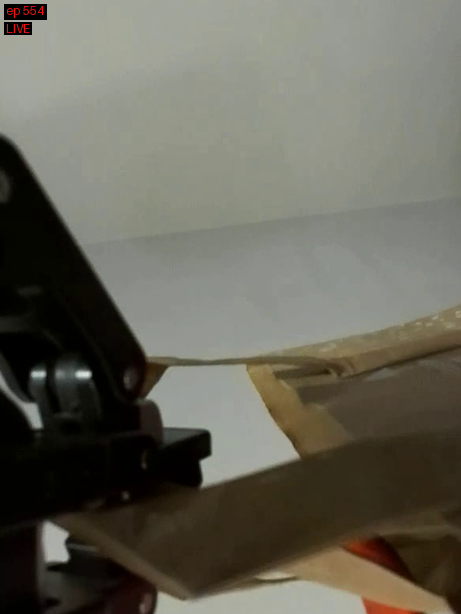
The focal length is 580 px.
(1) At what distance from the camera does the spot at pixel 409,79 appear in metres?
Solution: 1.27
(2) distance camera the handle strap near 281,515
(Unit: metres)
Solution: 0.12
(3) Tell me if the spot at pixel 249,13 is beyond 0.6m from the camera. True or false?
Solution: True
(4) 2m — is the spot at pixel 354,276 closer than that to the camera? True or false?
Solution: True
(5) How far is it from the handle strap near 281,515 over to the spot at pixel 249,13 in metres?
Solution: 1.20
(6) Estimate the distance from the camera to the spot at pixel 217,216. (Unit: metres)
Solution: 1.32
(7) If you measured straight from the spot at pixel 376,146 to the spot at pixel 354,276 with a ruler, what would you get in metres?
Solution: 0.37
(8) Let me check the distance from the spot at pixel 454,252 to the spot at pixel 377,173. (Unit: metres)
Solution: 0.28
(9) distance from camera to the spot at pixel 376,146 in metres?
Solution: 1.32
